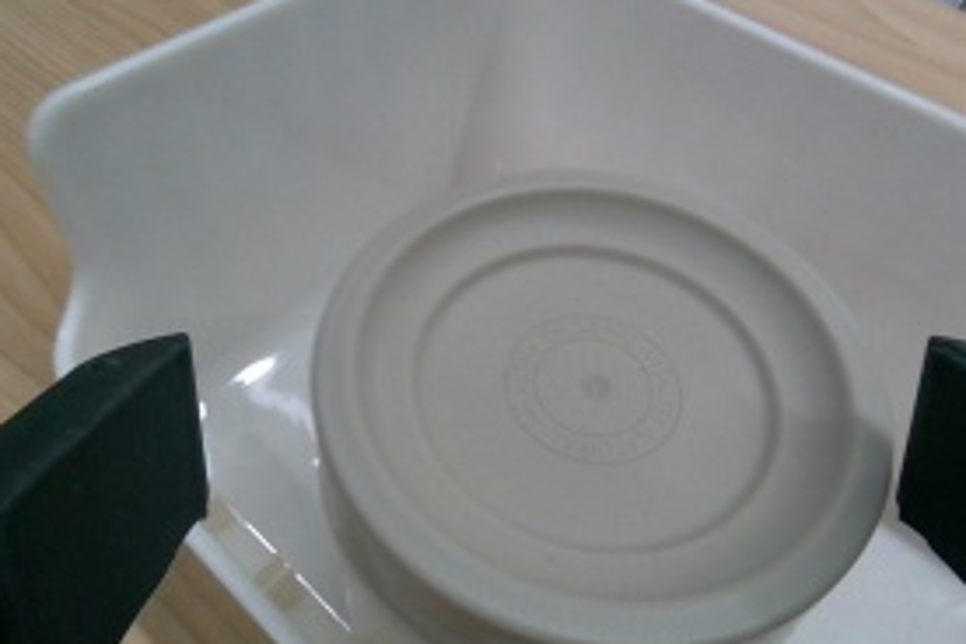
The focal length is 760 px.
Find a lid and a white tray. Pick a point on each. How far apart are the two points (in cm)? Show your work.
Lid: at (600, 400), depth: about 10.8 cm
White tray: at (481, 57), depth: about 20.7 cm
Gap in the image plane: about 8.5 cm
Depth gap = 20.7 - 10.8 = 9.9 cm
Straight-line distance = sqrt(gap in the image plane^2 + depth gap^2) = sqrt(8.5^2 + 9.9^2) = 13.0 cm
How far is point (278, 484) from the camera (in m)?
0.185
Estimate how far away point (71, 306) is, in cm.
15.2
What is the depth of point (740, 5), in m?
0.351
